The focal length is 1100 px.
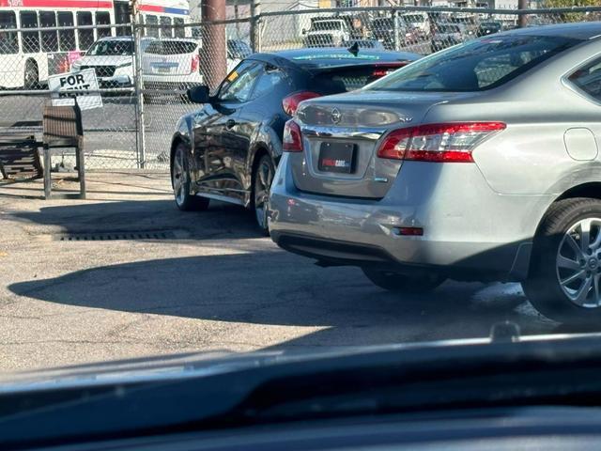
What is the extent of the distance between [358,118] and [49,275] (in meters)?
3.16

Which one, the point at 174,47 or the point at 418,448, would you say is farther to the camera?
the point at 174,47

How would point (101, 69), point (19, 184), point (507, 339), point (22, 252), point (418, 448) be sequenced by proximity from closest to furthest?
point (418, 448) < point (507, 339) < point (22, 252) < point (19, 184) < point (101, 69)

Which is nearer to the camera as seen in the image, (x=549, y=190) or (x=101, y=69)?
(x=549, y=190)

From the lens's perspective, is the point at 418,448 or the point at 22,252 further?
the point at 22,252

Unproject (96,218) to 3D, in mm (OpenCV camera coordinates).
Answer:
(-2032, -70, 10906)

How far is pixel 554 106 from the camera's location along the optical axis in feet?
19.8

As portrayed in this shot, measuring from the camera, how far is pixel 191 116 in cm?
1093

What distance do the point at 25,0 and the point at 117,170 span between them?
1605cm

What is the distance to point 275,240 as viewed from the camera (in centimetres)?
681

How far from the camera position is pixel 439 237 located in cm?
582

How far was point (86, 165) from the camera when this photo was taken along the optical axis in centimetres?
1600

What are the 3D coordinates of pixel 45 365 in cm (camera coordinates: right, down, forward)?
(-138, 75, 591)

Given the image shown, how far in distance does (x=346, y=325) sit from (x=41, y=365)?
1.82 metres

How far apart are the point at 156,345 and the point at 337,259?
1154 millimetres

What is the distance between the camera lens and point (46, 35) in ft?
103

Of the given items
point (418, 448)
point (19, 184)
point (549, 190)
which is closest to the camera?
point (418, 448)

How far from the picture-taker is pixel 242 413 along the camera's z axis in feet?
5.84

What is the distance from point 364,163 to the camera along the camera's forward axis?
6.16 metres

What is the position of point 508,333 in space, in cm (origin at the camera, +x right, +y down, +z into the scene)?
(43, 22, 226)

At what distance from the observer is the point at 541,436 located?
1.56 metres

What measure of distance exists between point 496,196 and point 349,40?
1070cm

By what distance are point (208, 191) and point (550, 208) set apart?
507 cm
